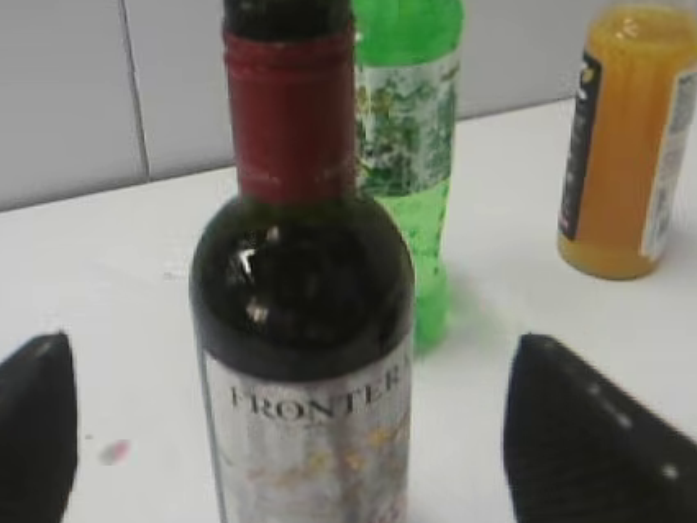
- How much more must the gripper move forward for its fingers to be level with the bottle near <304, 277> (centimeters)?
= 6.4
